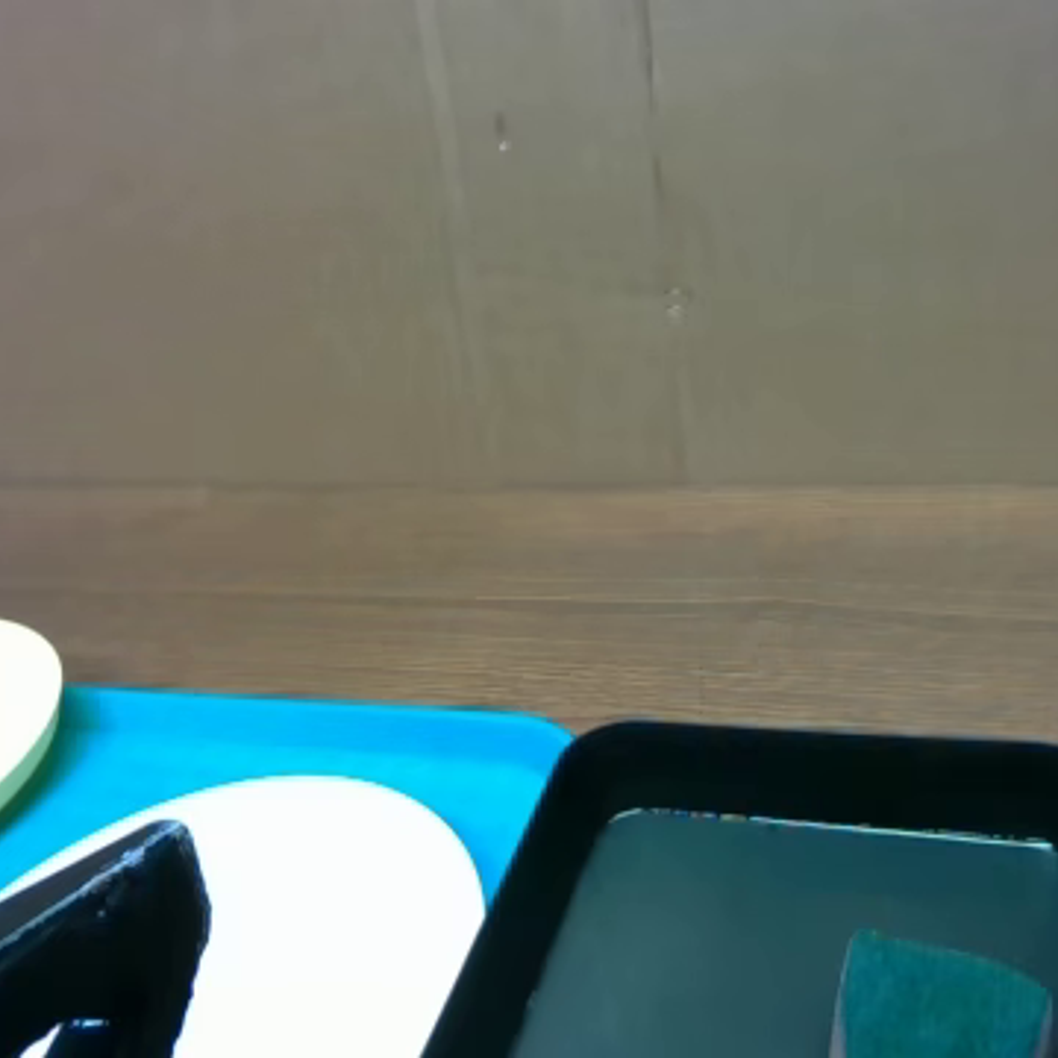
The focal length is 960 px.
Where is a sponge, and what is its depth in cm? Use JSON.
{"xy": [930, 1003], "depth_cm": 25.0}
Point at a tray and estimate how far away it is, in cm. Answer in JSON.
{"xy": [151, 745], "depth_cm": 43.9}
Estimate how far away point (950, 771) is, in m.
0.33
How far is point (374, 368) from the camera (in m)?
0.68
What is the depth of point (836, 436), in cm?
62.1
